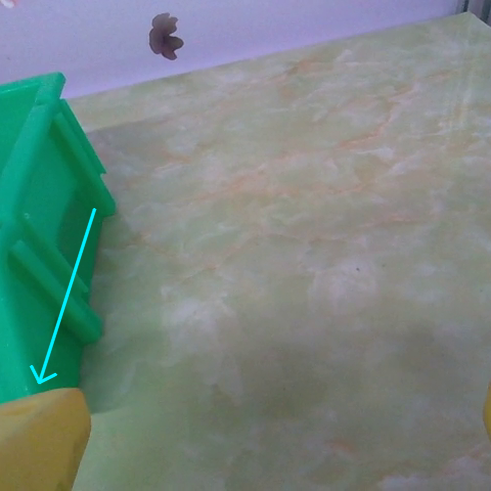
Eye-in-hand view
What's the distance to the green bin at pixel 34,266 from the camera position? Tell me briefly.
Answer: Roughly 5.6 inches.
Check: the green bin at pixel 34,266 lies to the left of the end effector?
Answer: Yes.
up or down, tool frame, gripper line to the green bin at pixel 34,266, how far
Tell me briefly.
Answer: That's 0.2 inches up, gripper frame.
